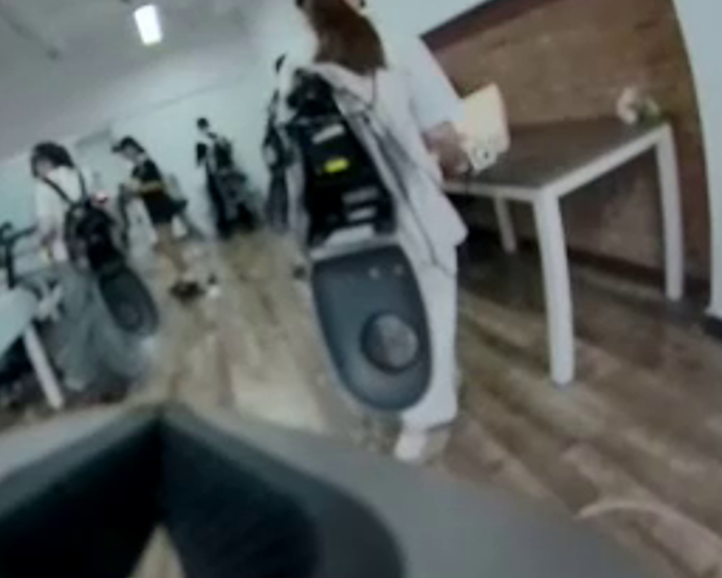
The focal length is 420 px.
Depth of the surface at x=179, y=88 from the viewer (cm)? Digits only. 463
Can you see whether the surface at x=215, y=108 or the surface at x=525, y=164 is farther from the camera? surface at x=215, y=108
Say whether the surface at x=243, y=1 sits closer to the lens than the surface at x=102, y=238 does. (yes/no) no
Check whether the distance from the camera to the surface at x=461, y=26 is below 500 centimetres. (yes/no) yes
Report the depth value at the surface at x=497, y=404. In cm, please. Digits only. 165
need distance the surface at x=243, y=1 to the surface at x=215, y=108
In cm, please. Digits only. 152
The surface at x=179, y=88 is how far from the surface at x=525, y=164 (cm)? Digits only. 459
